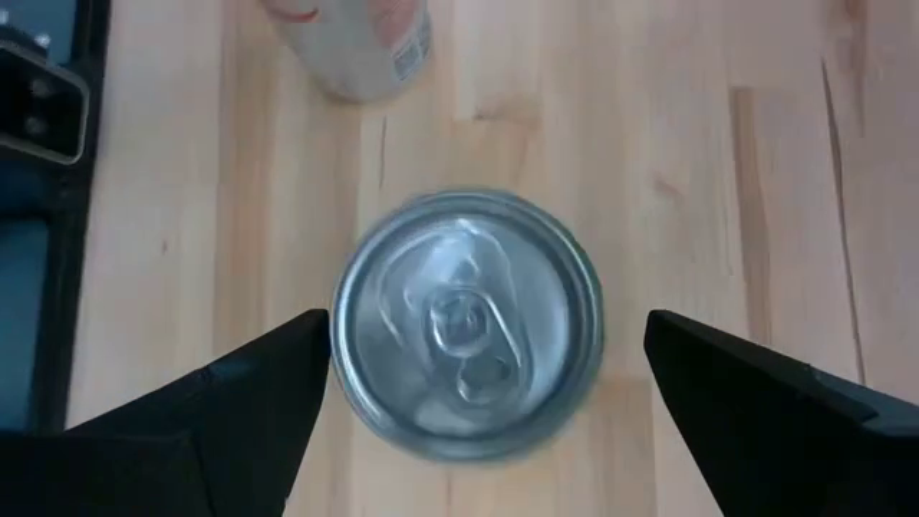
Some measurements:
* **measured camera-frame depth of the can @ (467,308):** 10.2 cm.
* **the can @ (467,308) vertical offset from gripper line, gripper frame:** 0.9 cm up.
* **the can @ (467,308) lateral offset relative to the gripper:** 0.8 cm left.
